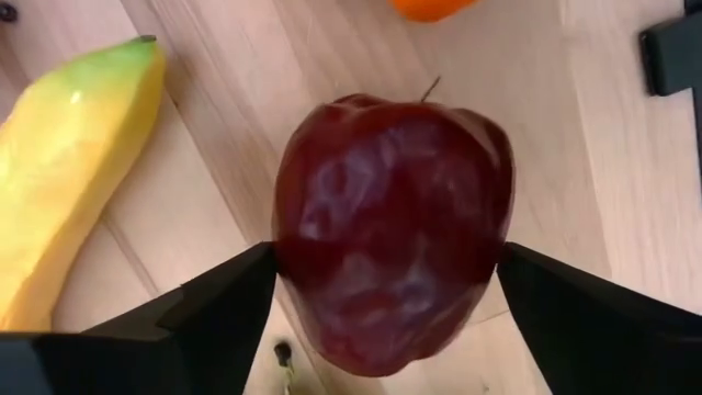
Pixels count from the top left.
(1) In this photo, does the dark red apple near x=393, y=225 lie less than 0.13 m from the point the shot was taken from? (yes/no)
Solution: yes
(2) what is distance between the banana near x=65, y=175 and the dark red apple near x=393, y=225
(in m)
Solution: Roughly 0.095 m in a straight line.
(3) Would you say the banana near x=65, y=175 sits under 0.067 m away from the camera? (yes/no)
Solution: no
